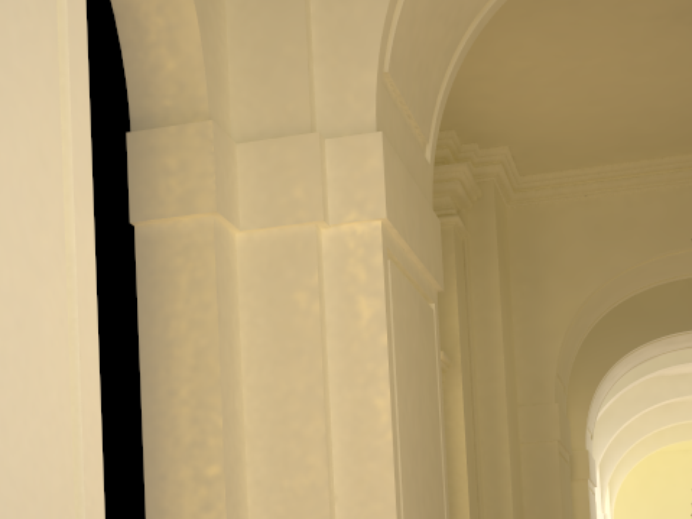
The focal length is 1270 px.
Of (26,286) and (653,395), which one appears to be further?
(653,395)

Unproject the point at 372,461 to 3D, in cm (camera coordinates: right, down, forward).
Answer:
(12, 95, 595)

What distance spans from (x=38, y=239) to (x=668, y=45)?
32.2ft

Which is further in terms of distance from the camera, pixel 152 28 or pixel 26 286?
pixel 152 28

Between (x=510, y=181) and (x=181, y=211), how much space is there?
9.01 meters

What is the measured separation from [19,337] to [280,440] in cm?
342

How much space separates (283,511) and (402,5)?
2606 millimetres

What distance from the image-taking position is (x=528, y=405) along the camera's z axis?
14.4 metres

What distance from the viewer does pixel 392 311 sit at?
6276 mm

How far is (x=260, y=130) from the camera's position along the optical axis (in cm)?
642

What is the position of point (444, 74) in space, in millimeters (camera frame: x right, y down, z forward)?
(569, -1035, 7655)

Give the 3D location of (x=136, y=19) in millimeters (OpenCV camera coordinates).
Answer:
(-967, -1078, 6265)

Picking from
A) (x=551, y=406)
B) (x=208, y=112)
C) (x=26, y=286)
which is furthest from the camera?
(x=551, y=406)

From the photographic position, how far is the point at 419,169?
7370 millimetres

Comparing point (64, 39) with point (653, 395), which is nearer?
point (64, 39)

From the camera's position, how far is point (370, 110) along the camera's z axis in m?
6.41

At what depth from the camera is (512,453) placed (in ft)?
44.2

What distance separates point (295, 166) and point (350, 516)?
169 centimetres

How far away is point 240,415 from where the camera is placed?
603cm

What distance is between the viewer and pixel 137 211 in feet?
20.0

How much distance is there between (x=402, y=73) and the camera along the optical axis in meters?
6.91

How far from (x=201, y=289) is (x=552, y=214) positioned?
9419mm

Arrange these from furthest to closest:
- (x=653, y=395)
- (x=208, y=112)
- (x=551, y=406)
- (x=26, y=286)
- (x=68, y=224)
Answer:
(x=653, y=395) > (x=551, y=406) > (x=208, y=112) > (x=68, y=224) > (x=26, y=286)
